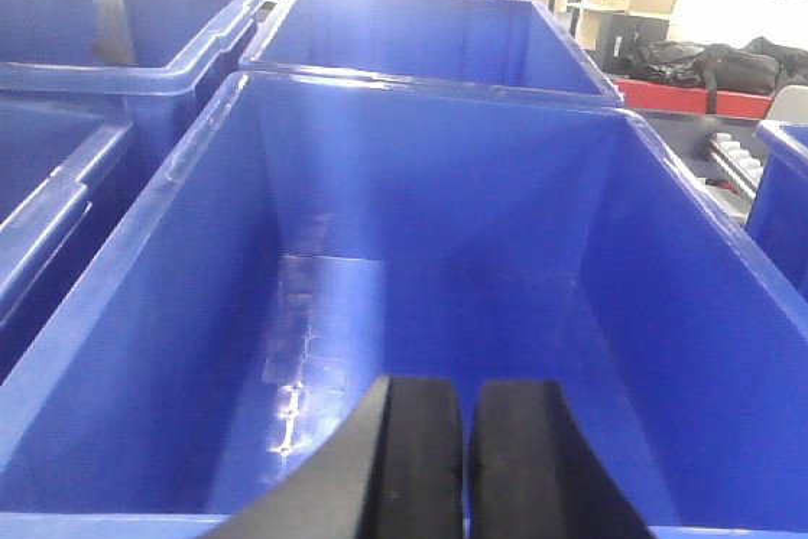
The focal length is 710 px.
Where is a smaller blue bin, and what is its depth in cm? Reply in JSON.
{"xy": [399, 33], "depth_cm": 100.1}
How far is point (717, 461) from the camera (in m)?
0.408
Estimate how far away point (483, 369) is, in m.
0.548
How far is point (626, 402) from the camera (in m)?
0.531
